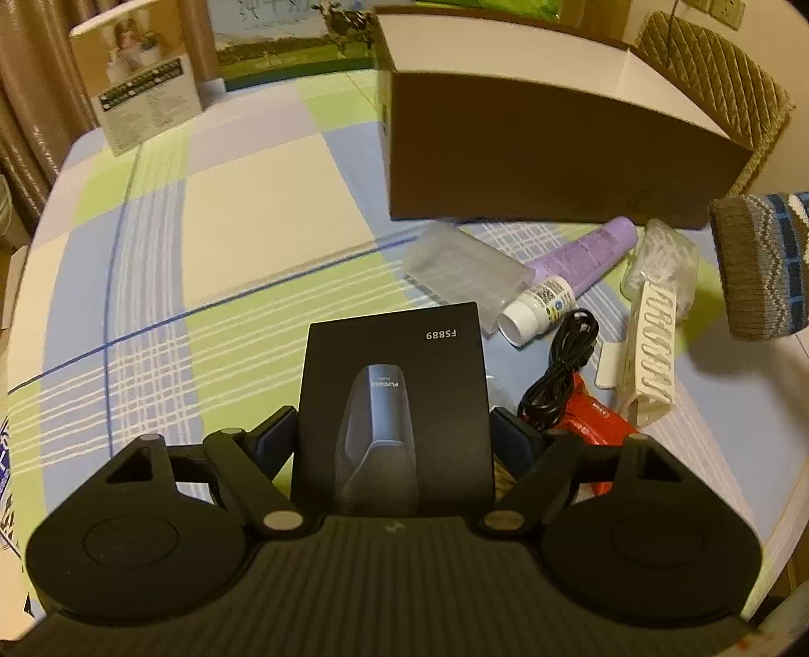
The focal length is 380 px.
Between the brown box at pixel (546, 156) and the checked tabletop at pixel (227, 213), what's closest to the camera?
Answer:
For the brown box at pixel (546, 156) versus the checked tabletop at pixel (227, 213), closer to the camera is the brown box.
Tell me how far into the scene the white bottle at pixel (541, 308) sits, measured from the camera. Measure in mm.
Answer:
In camera coordinates, the white bottle at pixel (541, 308) has a depth of 209 mm.
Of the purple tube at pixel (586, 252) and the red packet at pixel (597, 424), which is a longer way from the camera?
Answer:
Between the purple tube at pixel (586, 252) and the red packet at pixel (597, 424), the one lying at greater depth is the purple tube.
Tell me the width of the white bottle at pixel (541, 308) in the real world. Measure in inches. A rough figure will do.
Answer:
The white bottle at pixel (541, 308) is approximately 1 in in width.
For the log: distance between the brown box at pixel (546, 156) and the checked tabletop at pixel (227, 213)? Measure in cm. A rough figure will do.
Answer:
The distance of the brown box at pixel (546, 156) from the checked tabletop at pixel (227, 213) is about 25 cm.
